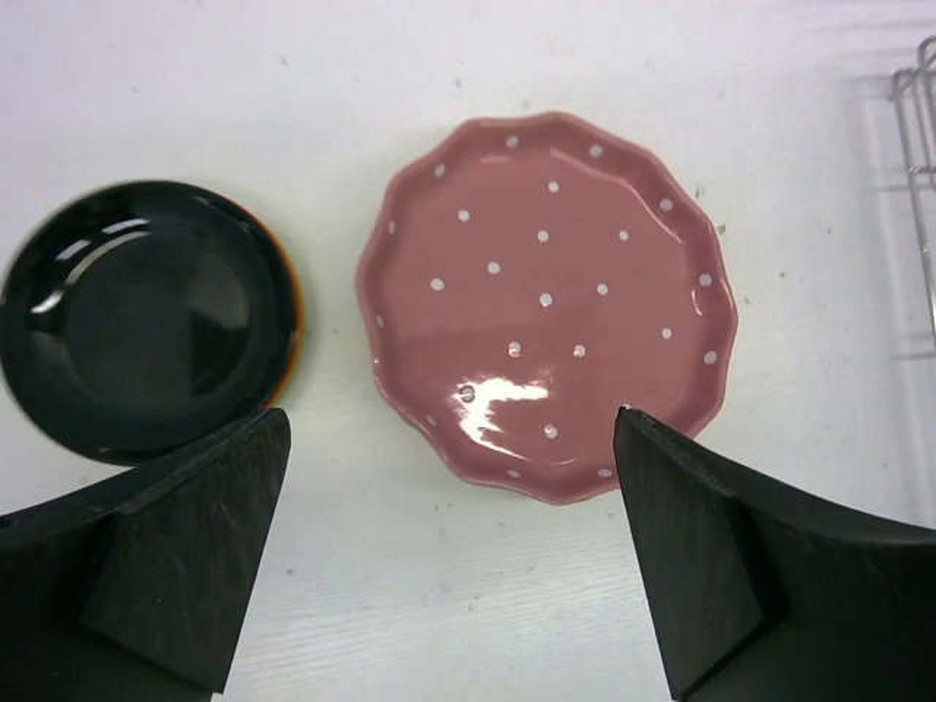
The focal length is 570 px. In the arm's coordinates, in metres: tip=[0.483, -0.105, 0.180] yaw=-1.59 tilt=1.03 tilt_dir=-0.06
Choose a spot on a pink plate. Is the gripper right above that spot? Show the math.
Pink plate: pixel (544, 288)
Where the gripper would land: (442, 430)
Offset right in the picture ≈ 0.051 m
Offset up in the picture ≈ 0.070 m
Picture right, in the arm's axes = (cos(yaw), sin(yaw)) = (cos(-1.59), sin(-1.59)) = (-0.019, -1.000)
Picture up, in the arm's axes = (-sin(yaw), cos(yaw)) = (1.000, -0.019)
Move = offset right × picture right + offset up × picture up = 0.051 × (-0.019, -1.000) + 0.070 × (1.000, -0.019) = (0.069, -0.052) m
New position = tip + move = (0.483, -0.105) + (0.069, -0.052) = (0.552, -0.157) m
Length of the move = √(0.069² + (-0.052)²) = 0.086 m
Lined up (within 0.02 m)? 0.086 ≥ 0.02, so no
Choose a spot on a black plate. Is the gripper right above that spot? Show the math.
Black plate: pixel (151, 313)
Where the gripper would land: (442, 430)
Offset right in the picture ≈ -0.154 m
Offset up in the picture ≈ 0.063 m
Picture right, in the arm's axes = (cos(yaw), sin(yaw)) = (cos(-1.59), sin(-1.59)) = (-0.019, -1.000)
Picture up, in the arm's axes = (-sin(yaw), cos(yaw)) = (1.000, -0.019)
Move = offset right × picture right + offset up × picture up = -0.154 × (-0.019, -1.000) + 0.063 × (1.000, -0.019) = (0.066, 0.153) m
New position = tip + move = (0.483, -0.105) + (0.066, 0.153) = (0.549, 0.048) m
Length of the move = √(0.066² + 0.153²) = 0.167 m
Lined up (within 0.02 m)? 0.167 ≥ 0.02, so no
